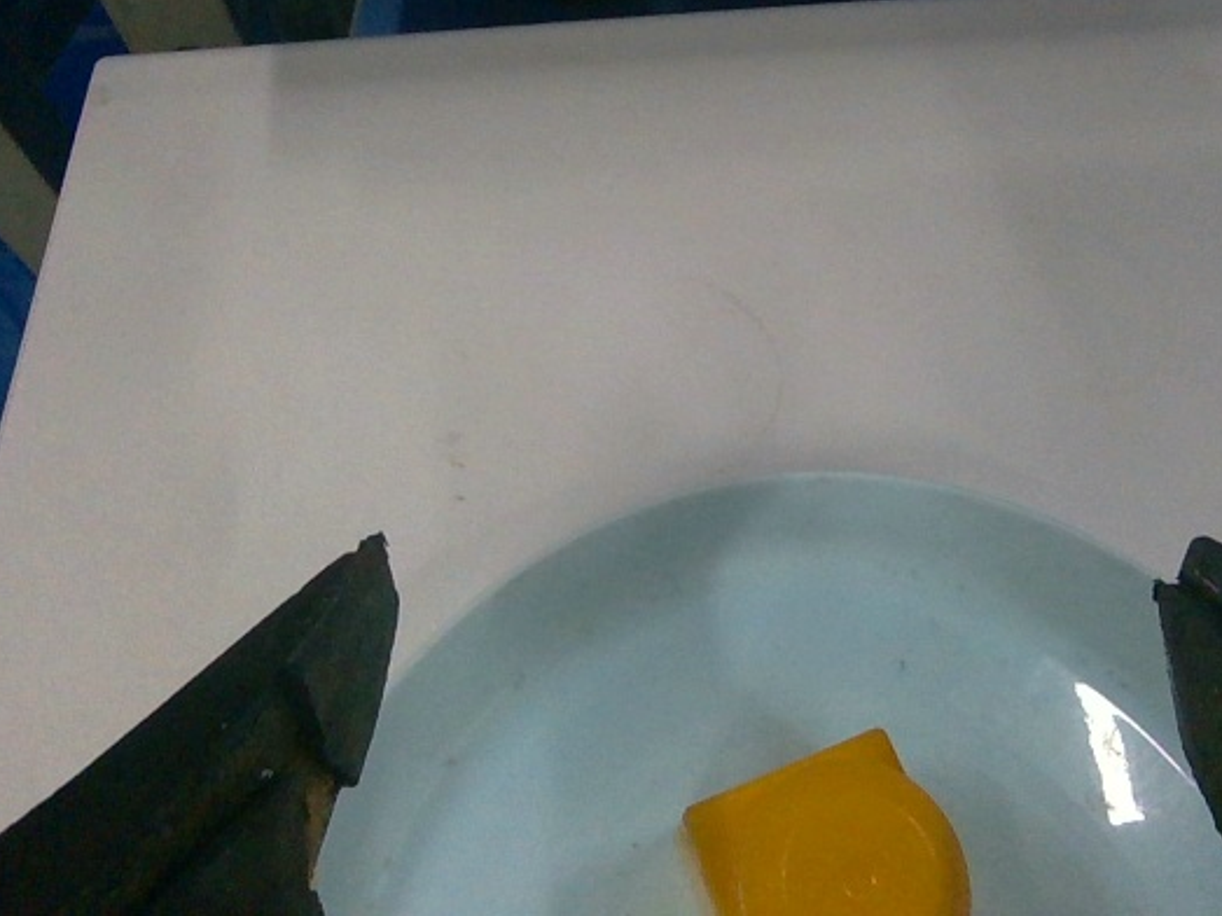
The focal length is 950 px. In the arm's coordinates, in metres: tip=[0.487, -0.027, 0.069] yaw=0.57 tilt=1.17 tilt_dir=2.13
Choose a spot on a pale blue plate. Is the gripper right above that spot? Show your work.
Pale blue plate: pixel (732, 629)
Spot straight below the gripper: (744, 776)
Gap right in the image: about -0.001 m
Gap up in the image: about 0.024 m
Image right, in the arm's axes = (cos(yaw), sin(yaw)) = (cos(0.57), sin(0.57)) = (0.842, 0.540)
Image up, in the arm's axes = (-sin(yaw), cos(yaw)) = (-0.540, 0.842)
Move = gap right * image right + gap up * image up = -0.001 * (0.842, 0.540) + 0.024 * (-0.540, 0.842) = (-0.014, 0.020) m
Target = tip + move = (0.487, -0.027) + (-0.014, 0.020) = (0.473, -0.007) m
Length of the move = sqrt((-0.014)^2 + 0.020^2) = 0.024 m
Lined up (within 0.02 m)? 0.024 >= 0.02, so no
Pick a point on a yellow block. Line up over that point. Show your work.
Yellow block: pixel (830, 835)
Spot straight below the gripper: (744, 776)
Gap right in the image: about 0.006 m
Gap up in the image: about -0.020 m
Image right, in the arm's axes = (cos(yaw), sin(yaw)) = (cos(0.57), sin(0.57)) = (0.842, 0.540)
Image up, in the arm's axes = (-sin(yaw), cos(yaw)) = (-0.540, 0.842)
Move = gap right * image right + gap up * image up = 0.006 * (0.842, 0.540) + (-0.020) * (-0.540, 0.842) = (0.016, -0.014) m
Target = tip + move = (0.487, -0.027) + (0.016, -0.014) = (0.503, -0.041) m
Length of the move = sqrt(0.016^2 + (-0.014)^2) = 0.021 m
Lined up before moving (within 0.02 m)? 0.021 >= 0.02, so no
